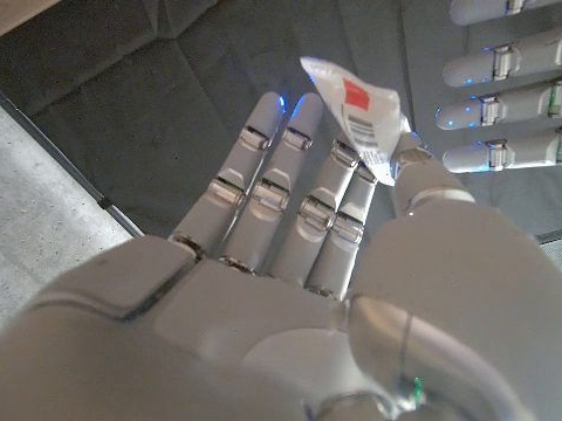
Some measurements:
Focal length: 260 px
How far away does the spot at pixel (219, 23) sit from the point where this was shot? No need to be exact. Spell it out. four hundred eighty-six millimetres
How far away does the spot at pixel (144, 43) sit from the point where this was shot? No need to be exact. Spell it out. five hundred fourteen millimetres
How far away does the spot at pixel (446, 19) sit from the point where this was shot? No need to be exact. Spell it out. four hundred fifty-four millimetres
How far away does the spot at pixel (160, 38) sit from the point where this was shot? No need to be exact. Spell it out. five hundred six millimetres
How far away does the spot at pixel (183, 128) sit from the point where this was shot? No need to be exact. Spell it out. five hundred ninety-five millimetres
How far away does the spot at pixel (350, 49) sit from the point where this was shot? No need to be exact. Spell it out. four hundred eighty-nine millimetres
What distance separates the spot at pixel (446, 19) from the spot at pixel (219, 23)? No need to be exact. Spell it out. four hundred five millimetres
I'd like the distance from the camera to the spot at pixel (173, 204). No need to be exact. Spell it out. seven hundred seven millimetres
